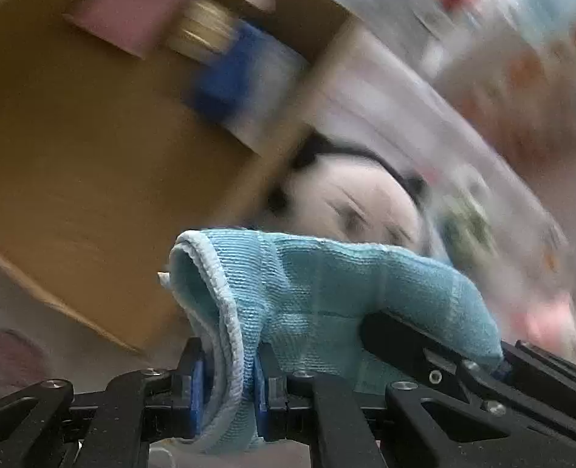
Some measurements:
Looking from the camera, how much further away is the surface at <475, 36> than the surface at <299, 64>? I need it in cm. -> 51.6
Is the surface at <78, 200> in front of the surface at <155, 55>, as seen from the camera? Write 1 for yes and 0 for no. -> 1
Quick one: depth of the surface at <280, 227>? I need it in cm. -> 34.8
Compared with the surface at <240, 7>, is the surface at <350, 425> closer to the camera? Write 1 for yes and 0 for no. -> 1
how far away is the surface at <155, 55> from the surface at <475, 36>
I need it in cm. -> 83.5
distance the surface at <350, 425> and the surface at <280, 227>
I need it in cm. -> 27.5
